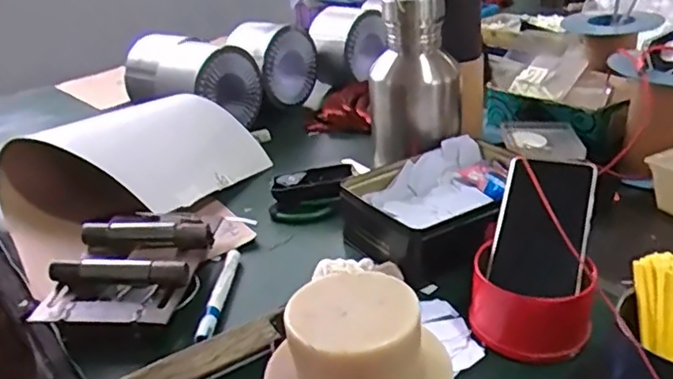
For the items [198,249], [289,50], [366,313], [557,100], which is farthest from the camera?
[289,50]

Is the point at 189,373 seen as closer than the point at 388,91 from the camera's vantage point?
Yes

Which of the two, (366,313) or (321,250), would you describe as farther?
(321,250)

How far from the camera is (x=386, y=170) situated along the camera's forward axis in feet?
2.38

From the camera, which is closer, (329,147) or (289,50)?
(329,147)

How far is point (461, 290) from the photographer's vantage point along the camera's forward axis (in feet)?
1.96

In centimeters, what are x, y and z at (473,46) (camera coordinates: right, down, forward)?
(19.5, -20.3, 86.2)

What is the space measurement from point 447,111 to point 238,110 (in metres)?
0.42

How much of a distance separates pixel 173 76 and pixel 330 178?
37.7 cm

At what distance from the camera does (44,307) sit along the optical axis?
583mm

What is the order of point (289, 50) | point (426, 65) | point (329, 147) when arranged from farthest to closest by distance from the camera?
point (289, 50) → point (329, 147) → point (426, 65)

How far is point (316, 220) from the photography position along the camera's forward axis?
761mm

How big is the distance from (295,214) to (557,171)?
335 mm

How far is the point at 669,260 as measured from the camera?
46.8 centimetres

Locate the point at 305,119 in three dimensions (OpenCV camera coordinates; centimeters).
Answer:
(-5.7, -12.7, 110.2)

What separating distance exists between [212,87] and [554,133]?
0.54m

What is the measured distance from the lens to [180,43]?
111.7 centimetres

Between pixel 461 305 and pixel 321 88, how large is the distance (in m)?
0.72

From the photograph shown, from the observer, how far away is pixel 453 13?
32.74 inches

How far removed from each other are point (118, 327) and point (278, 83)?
0.64 metres

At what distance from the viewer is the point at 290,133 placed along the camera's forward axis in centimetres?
107.1

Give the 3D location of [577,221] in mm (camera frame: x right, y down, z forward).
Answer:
(216, 29, 543)

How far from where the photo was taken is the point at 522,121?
88.0 cm
